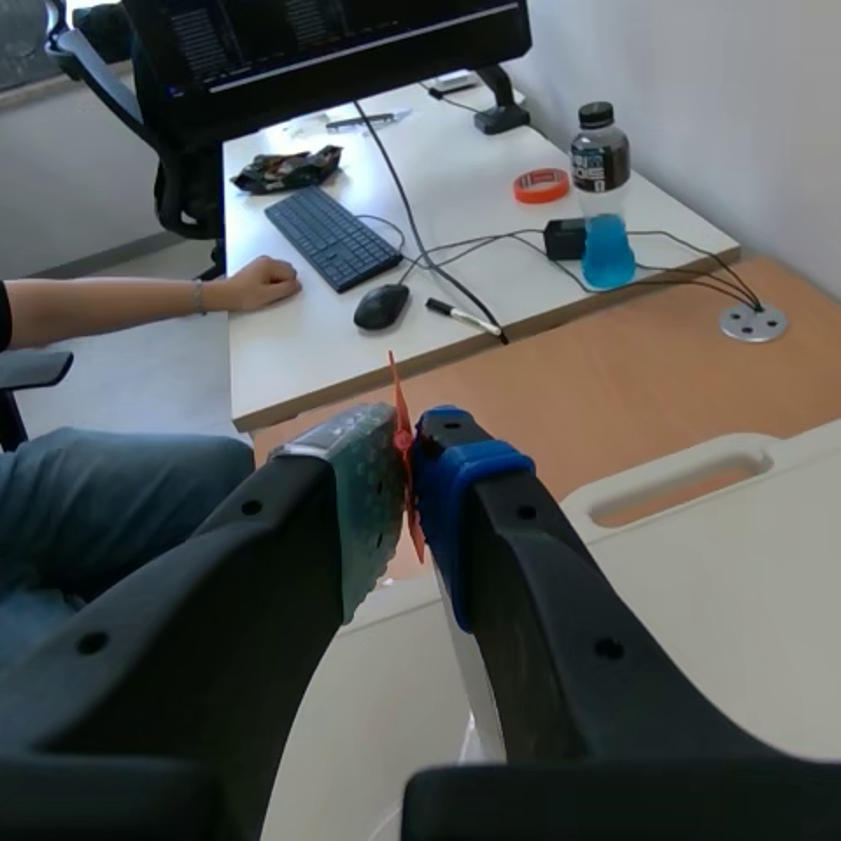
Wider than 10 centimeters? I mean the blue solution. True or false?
False
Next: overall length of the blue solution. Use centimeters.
9.0 centimeters.
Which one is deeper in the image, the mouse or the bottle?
The mouse is further.
